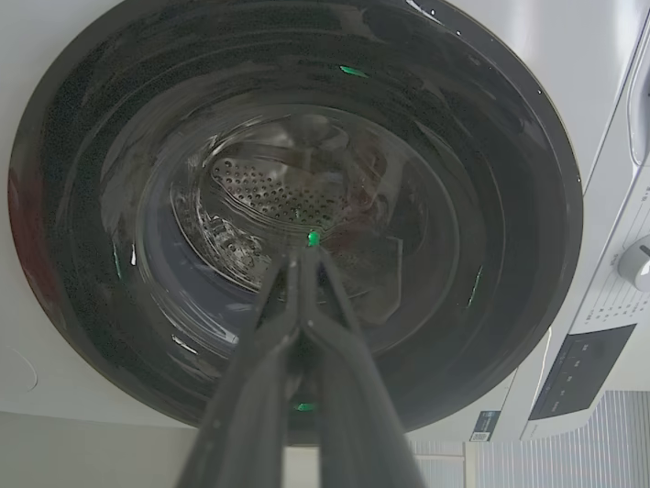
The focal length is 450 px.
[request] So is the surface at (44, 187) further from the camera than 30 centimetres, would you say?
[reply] Yes.
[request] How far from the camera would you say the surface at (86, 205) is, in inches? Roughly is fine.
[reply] 15
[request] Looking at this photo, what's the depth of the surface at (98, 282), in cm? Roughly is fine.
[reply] 43
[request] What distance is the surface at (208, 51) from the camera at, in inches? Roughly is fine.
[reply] 12
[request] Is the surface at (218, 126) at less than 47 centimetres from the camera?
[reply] Yes.
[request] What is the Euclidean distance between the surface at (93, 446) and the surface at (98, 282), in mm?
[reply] 670
